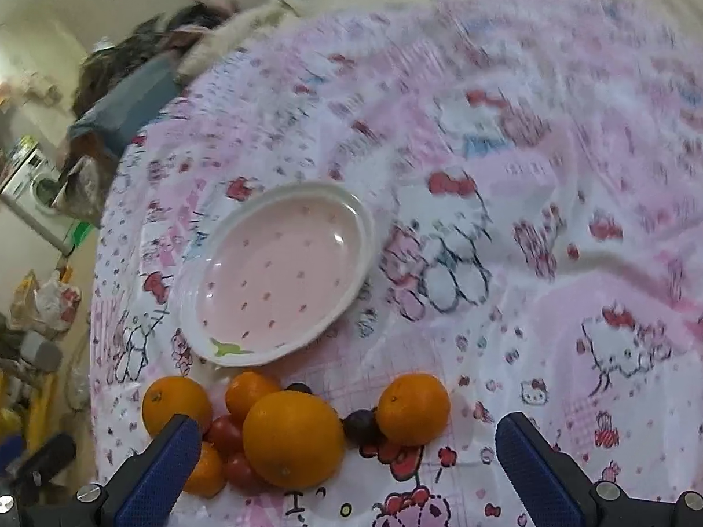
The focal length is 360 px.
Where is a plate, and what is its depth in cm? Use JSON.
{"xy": [281, 268], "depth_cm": 33.4}
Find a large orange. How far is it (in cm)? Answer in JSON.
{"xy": [294, 438], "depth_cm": 19.7}
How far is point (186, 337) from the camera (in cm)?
29.2
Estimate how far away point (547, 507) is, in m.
0.069
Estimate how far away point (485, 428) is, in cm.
18.3
